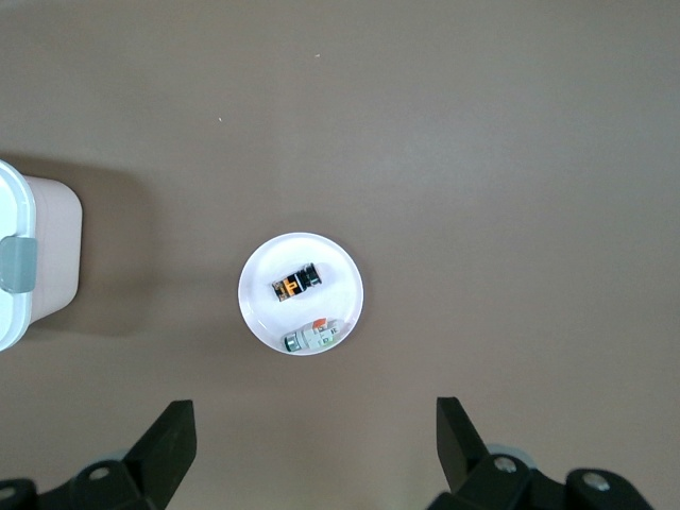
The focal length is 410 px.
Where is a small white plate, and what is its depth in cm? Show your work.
Location: (270, 318)
Edges: (238, 294), (362, 294)
Span in pixels = 362 - 238 = 124 px
Actual span ~ 18.3 cm
Distance = focal length * actual span / span in pixels = 410 * 18.3 / 124 = 60.5 cm
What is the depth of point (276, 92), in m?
0.59
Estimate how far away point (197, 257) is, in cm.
62.0
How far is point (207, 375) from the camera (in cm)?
64.1
